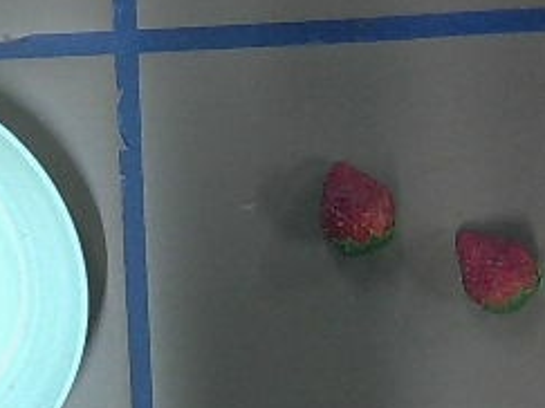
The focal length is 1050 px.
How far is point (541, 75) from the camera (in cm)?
44.5
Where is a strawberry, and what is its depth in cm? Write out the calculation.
Location: (357, 205)
Edges: (357, 169), (357, 252)
Apparent size = 252 − 169 = 83 px
True size ≈ 3.5 cm
Depth = focal length × true size / apparent size = 1050 × 3.5 / 83 = 44.3 cm
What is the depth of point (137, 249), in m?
0.46
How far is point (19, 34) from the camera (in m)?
0.44
